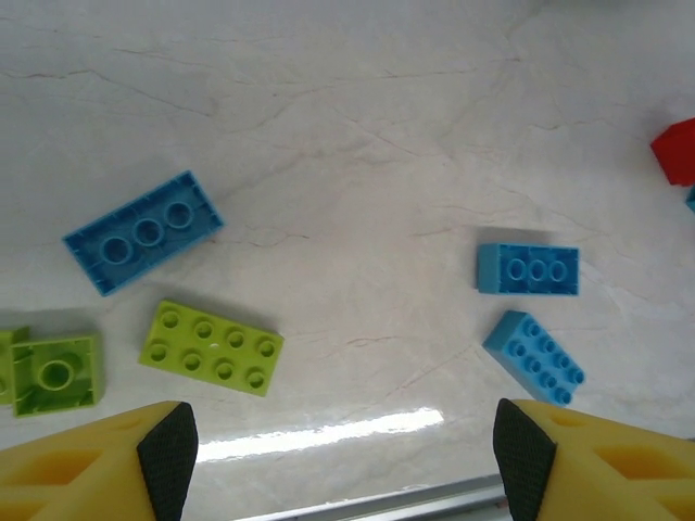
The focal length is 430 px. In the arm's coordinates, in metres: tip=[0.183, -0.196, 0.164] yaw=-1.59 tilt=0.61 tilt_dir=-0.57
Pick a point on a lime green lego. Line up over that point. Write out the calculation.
Lime green lego: pixel (197, 344)
Where the gripper would land: (254, 345)
Offset right in the image ~ -0.027 m
Offset up in the image ~ 0.001 m
Image right, in the arm's axes = (cos(yaw), sin(yaw)) = (cos(-1.59), sin(-1.59)) = (-0.019, -1.000)
Image up, in the arm's axes = (-sin(yaw), cos(yaw)) = (1.000, -0.019)
Move = offset right * image right + offset up * image up = -0.027 * (-0.019, -1.000) + 0.001 * (1.000, -0.019) = (0.002, 0.027) m
New position = tip + move = (0.183, -0.196) + (0.002, 0.027) = (0.185, -0.169) m
Distance to move = sqrt(0.002**2 + 0.027**2) = 0.027 m
Lined up to begin with (within 0.02 m)? 0.027 >= 0.02, so no
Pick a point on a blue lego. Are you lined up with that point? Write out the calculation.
Blue lego: pixel (116, 249)
Where the gripper would land: (254, 345)
Offset right in the image ~ -0.063 m
Offset up in the image ~ 0.047 m
Image right, in the arm's axes = (cos(yaw), sin(yaw)) = (cos(-1.59), sin(-1.59)) = (-0.019, -1.000)
Image up, in the arm's axes = (-sin(yaw), cos(yaw)) = (1.000, -0.019)
Move = offset right * image right + offset up * image up = -0.063 * (-0.019, -1.000) + 0.047 * (1.000, -0.019) = (0.048, 0.062) m
New position = tip + move = (0.183, -0.196) + (0.048, 0.062) = (0.231, -0.134) m
Distance to move = sqrt(0.048**2 + 0.062**2) = 0.078 m
Lined up (within 0.02 m)? 0.078 >= 0.02, so no
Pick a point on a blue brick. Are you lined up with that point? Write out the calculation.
Blue brick: pixel (510, 268)
Where the gripper would land: (254, 345)
Offset right in the image ~ 0.158 m
Offset up in the image ~ 0.040 m
Image right, in the arm's axes = (cos(yaw), sin(yaw)) = (cos(-1.59), sin(-1.59)) = (-0.019, -1.000)
Image up, in the arm's axes = (-sin(yaw), cos(yaw)) = (1.000, -0.019)
Move = offset right * image right + offset up * image up = 0.158 * (-0.019, -1.000) + 0.040 * (1.000, -0.019) = (0.037, -0.159) m
New position = tip + move = (0.183, -0.196) + (0.037, -0.159) = (0.220, -0.355) m
Distance to move = sqrt(0.037**2 + (-0.159)**2) = 0.163 m
Lined up (within 0.02 m)? 0.163 >= 0.02, so no
